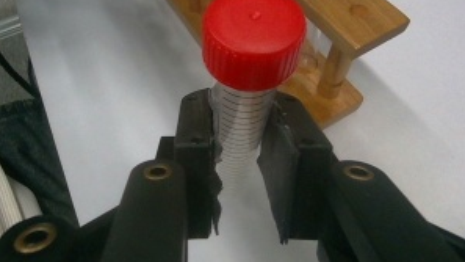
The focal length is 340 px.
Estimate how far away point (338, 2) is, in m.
0.175
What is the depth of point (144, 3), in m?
0.309
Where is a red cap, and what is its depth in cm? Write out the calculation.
Pixel: (254, 24)
Endpoints: (204, 38), (302, 38)
Apparent span = 302 - 204 = 98 px
Actual span: about 1.7 cm
Depth = focal length * actual span / apparent span = 340 * 1.7 / 98 = 5.9 cm
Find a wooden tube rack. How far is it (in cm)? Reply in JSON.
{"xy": [356, 18], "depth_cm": 16.8}
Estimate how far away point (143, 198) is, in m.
0.060
